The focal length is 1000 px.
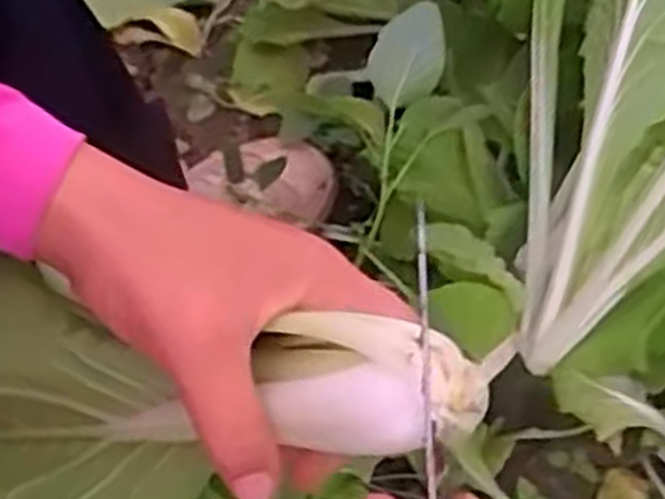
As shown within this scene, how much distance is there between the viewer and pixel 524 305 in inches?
24.12

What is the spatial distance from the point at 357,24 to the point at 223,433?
2.009 feet

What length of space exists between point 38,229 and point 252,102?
0.512 metres

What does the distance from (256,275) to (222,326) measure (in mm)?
18

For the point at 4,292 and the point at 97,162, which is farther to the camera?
the point at 4,292

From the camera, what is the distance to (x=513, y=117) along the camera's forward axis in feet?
2.120

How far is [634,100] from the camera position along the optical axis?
0.563m

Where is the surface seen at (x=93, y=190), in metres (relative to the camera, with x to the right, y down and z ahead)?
(-0.070, -0.017, 0.292)

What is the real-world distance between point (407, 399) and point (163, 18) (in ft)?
2.117

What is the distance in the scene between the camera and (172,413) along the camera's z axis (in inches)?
13.04

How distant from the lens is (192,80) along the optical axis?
821mm

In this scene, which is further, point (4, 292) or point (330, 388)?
point (4, 292)

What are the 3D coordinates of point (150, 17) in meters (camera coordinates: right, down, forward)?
(-0.151, -0.192, 0.836)

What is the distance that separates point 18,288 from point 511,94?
0.397 metres

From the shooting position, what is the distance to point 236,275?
283 mm

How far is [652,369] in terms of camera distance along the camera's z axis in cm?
62.6

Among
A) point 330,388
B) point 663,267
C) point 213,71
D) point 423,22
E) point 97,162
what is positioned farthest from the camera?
point 213,71

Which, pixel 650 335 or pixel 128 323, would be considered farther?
pixel 650 335

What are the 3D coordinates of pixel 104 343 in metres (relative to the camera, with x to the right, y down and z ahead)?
(-0.077, 0.032, 0.334)

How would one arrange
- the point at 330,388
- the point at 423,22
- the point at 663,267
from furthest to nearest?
the point at 663,267, the point at 423,22, the point at 330,388

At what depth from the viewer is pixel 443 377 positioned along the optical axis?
0.256 metres

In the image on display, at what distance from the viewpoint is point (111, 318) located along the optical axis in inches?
11.54

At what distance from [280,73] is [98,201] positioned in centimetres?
51.9
